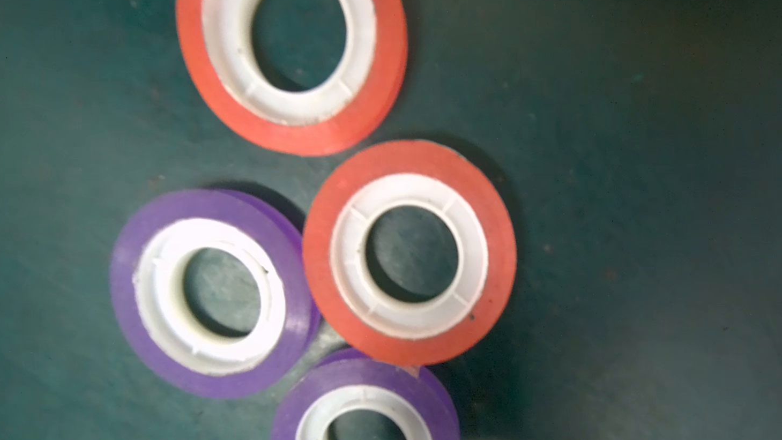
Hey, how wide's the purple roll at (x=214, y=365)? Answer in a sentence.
Width-wise, the purple roll at (x=214, y=365) comes in at 2.0 inches.

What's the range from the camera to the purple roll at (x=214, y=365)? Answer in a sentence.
The purple roll at (x=214, y=365) appears at a camera distance of 4.0 inches.

